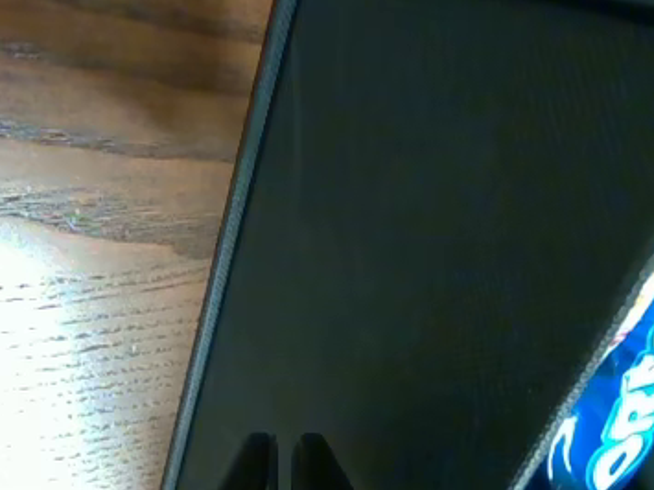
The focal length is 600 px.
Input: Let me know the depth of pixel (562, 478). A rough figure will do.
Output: approximately 23 centimeters
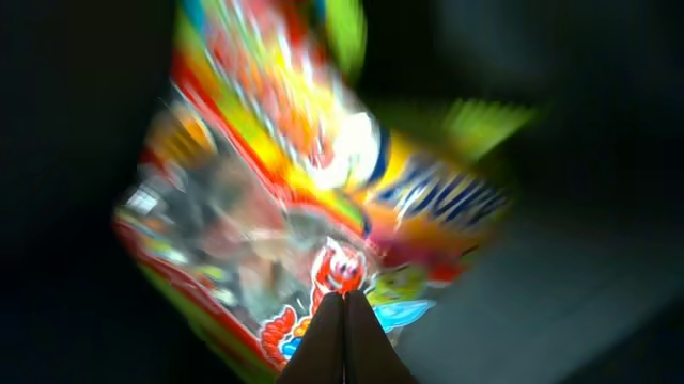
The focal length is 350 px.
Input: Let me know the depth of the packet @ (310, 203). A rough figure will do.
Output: approximately 12 centimeters
